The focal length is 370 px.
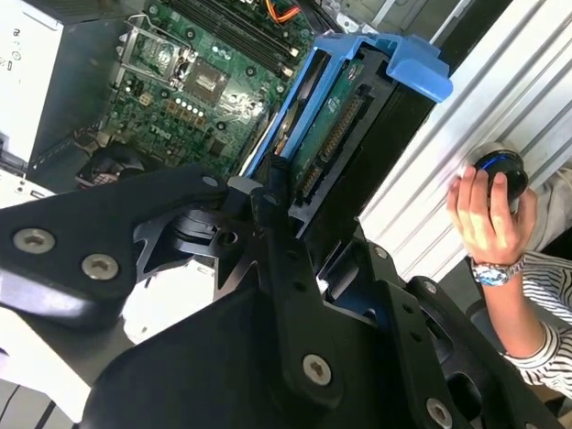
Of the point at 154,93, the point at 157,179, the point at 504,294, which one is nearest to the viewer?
the point at 157,179

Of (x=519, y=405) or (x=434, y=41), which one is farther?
(x=434, y=41)

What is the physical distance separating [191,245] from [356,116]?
6.5 centimetres

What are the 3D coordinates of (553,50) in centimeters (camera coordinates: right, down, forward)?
(30.3, -18.5, 41.0)

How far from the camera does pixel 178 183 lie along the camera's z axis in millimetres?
101

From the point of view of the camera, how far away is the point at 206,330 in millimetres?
69

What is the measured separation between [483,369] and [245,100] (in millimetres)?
389

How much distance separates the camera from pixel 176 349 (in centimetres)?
6.3

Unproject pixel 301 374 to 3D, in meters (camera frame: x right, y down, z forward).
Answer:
(0.003, 0.027, 0.062)

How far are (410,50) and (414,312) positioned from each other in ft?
0.243

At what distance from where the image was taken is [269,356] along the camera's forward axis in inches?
2.64

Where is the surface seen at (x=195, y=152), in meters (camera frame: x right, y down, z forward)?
(-0.115, -0.079, 0.461)

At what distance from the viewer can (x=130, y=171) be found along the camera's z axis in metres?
0.384

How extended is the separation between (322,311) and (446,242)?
52.9 centimetres

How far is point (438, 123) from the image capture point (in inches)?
17.95

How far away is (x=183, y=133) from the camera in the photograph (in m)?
0.448

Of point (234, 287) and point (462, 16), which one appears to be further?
point (462, 16)

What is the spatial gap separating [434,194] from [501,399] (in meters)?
0.458

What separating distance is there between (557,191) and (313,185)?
824 millimetres

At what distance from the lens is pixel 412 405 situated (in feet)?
0.217

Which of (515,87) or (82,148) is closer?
(82,148)

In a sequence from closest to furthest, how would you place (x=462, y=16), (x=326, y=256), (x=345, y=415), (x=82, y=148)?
(x=345, y=415) → (x=326, y=256) → (x=462, y=16) → (x=82, y=148)

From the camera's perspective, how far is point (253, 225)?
11.1 cm
